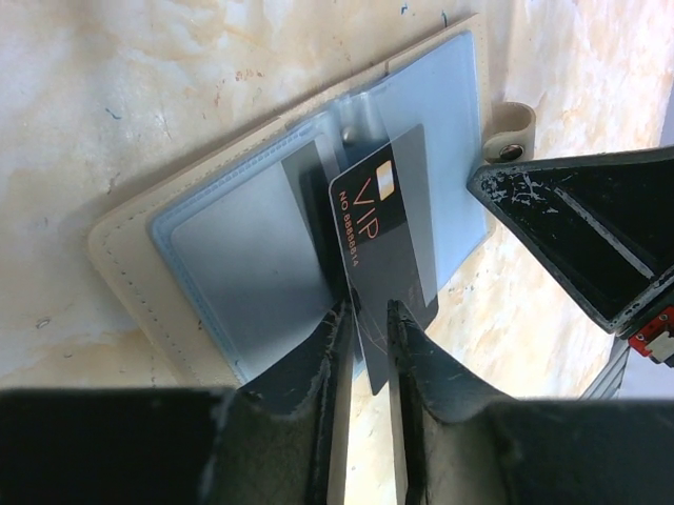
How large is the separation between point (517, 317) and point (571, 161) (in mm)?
151

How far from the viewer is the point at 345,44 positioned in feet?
0.453

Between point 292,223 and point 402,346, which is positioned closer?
point 402,346

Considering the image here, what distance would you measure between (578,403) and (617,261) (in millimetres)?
148

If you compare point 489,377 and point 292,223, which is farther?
point 489,377

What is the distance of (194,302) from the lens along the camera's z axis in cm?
11.6

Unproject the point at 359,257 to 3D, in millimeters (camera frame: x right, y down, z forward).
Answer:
(7, 1, 146)

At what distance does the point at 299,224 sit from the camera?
5.20 inches

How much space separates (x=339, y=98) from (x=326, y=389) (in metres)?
0.090

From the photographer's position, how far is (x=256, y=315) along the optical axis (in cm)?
13.0

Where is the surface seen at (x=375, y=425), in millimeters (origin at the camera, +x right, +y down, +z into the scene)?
(18, 78, 204)

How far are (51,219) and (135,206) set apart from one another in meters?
0.016

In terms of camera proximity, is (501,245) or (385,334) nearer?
(385,334)

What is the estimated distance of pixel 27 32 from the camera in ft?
0.290

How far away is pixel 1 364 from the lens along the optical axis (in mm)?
100

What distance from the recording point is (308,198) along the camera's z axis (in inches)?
5.20

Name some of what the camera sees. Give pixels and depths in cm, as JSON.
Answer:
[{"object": "black credit card marked VIP", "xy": [379, 230], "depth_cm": 15.2}, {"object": "card holder", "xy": [221, 243], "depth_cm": 11.7}]

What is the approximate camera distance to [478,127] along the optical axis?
186mm
